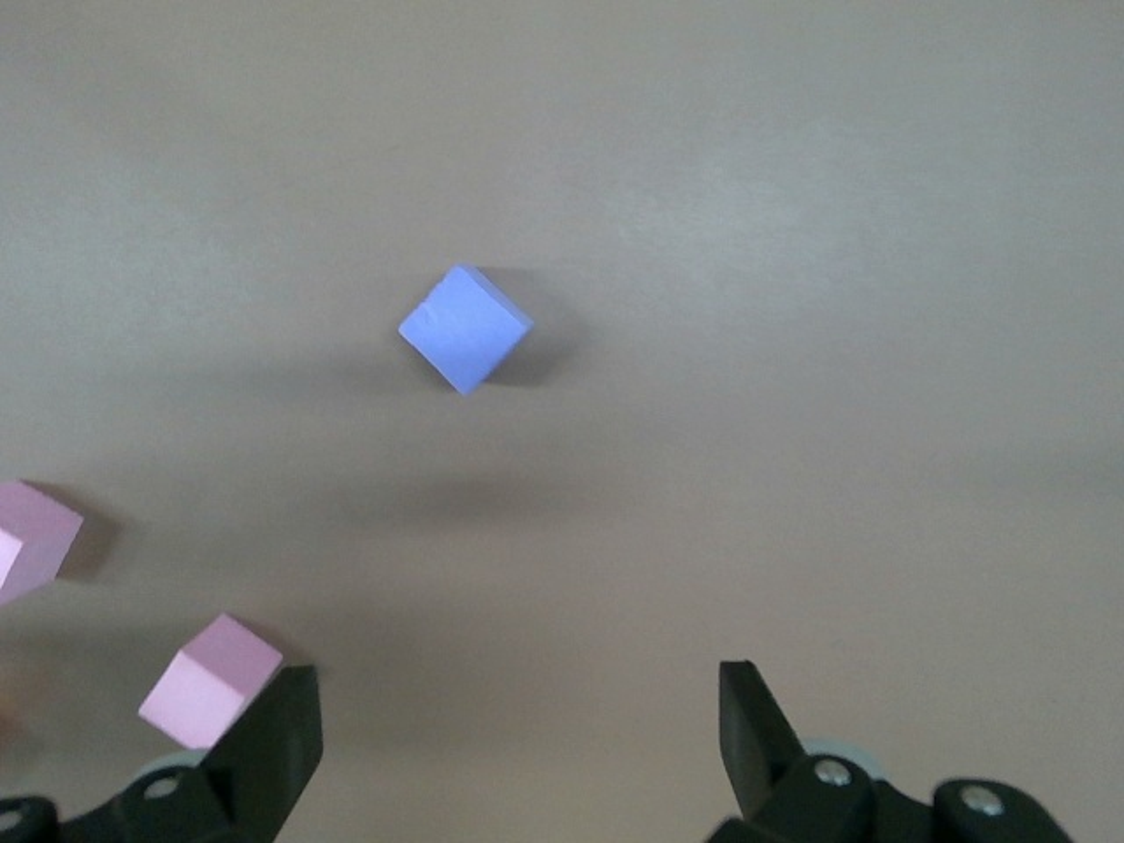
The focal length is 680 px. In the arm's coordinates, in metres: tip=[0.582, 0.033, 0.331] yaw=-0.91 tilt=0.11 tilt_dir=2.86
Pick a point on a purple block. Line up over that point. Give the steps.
Purple block: pixel (466, 325)
Where the gripper would land: (587, 424)
Error right in the picture ~ -0.072 m
Error up in the picture ~ 0.072 m
Picture right, in the arm's axes = (cos(yaw), sin(yaw)) = (cos(-0.91), sin(-0.91)) = (0.614, -0.790)
Picture up, in the arm's axes = (-sin(yaw), cos(yaw)) = (0.790, 0.614)
Move = error right * picture right + error up * picture up = -0.072 * (0.614, -0.790) + 0.072 * (0.790, 0.614) = (0.013, 0.101) m
Goal = tip + move = (0.582, 0.033) + (0.013, 0.101) = (0.595, 0.134) m
Length of the move = sqrt(0.013**2 + 0.101**2) = 0.102 m
Already lined up (within 0.02 m)? 0.102 >= 0.02, so no
